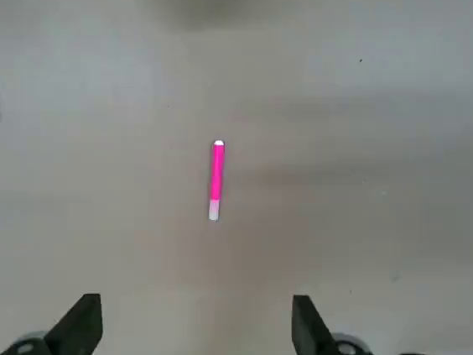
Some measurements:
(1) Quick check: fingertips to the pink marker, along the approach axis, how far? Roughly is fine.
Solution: Approximately 378 millimeters
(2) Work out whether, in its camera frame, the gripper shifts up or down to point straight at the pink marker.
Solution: Up
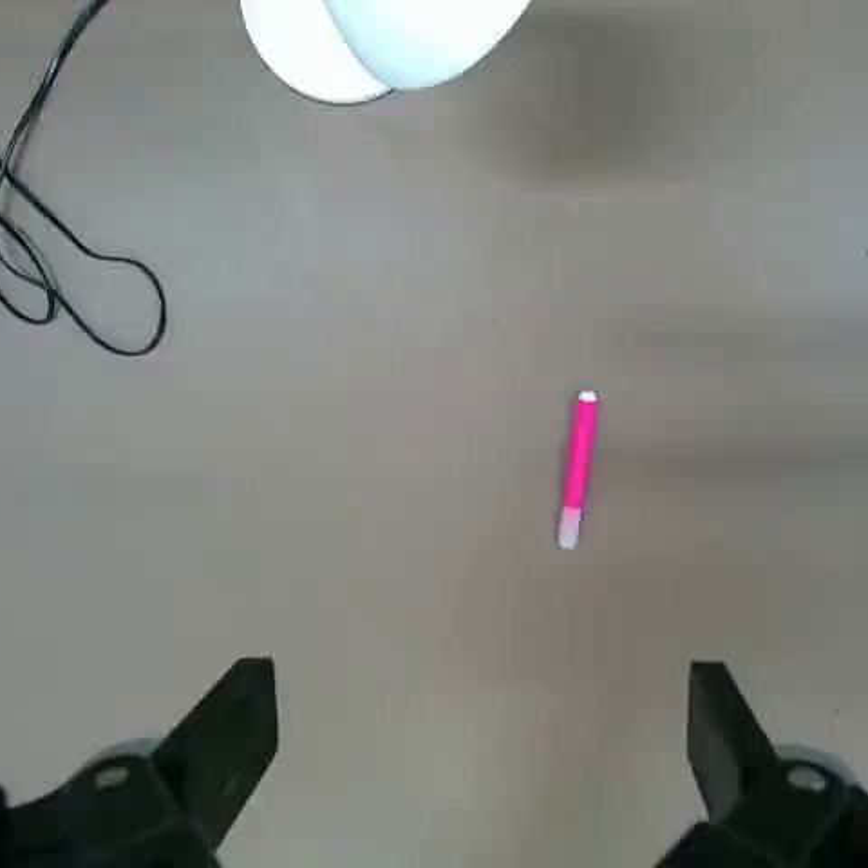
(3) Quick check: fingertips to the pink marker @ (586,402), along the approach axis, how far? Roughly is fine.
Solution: Approximately 423 millimeters
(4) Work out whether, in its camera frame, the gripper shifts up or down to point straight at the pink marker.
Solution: Up
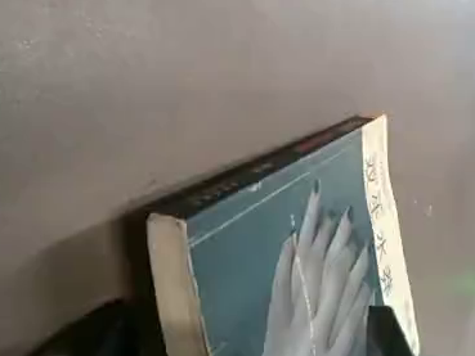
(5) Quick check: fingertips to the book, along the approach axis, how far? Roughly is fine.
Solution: Approximately 24 millimeters
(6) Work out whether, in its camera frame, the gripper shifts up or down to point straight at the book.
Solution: Up
